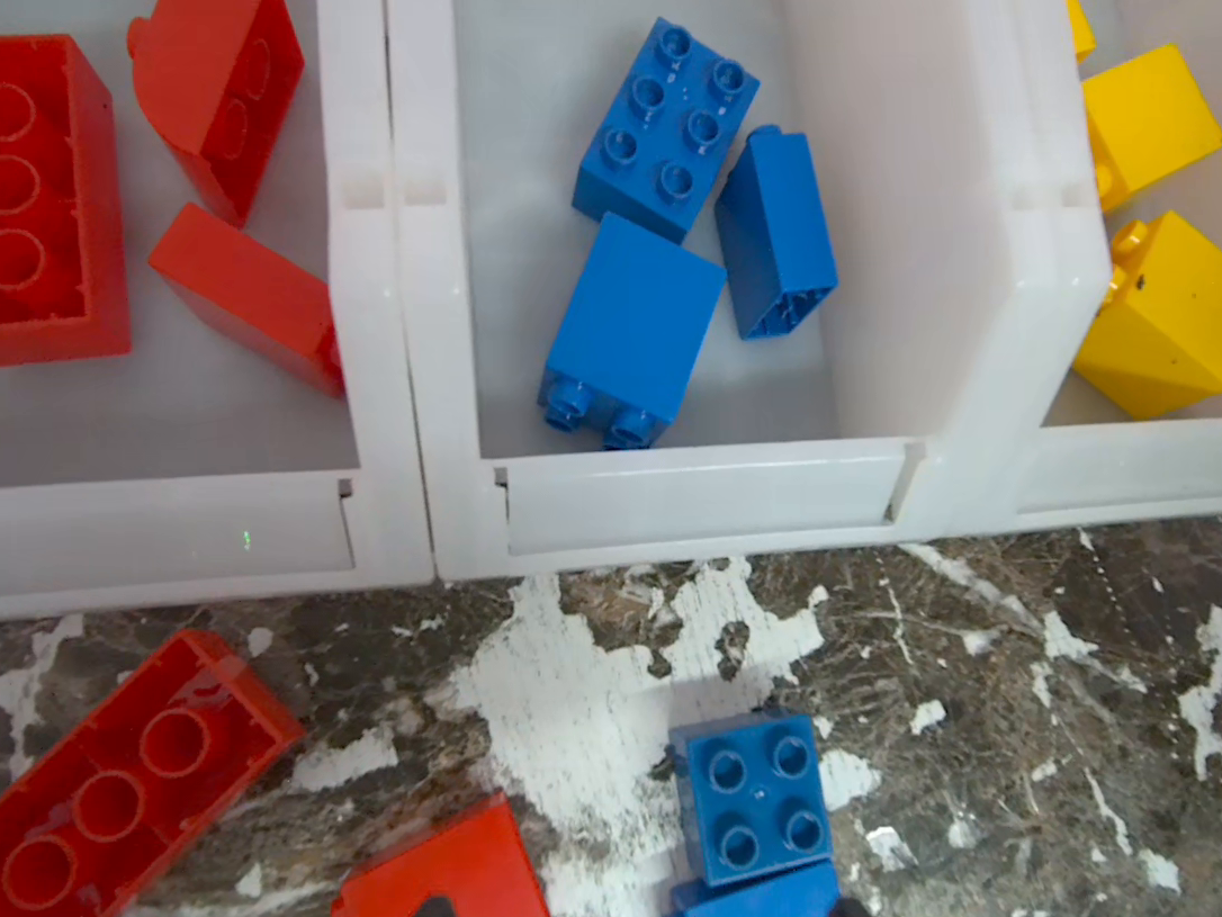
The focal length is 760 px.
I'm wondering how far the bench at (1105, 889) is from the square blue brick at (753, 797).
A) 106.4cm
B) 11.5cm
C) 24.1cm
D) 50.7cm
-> B
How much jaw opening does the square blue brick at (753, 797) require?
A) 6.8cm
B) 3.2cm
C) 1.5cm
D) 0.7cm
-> B
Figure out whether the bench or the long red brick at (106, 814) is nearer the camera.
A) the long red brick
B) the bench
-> A
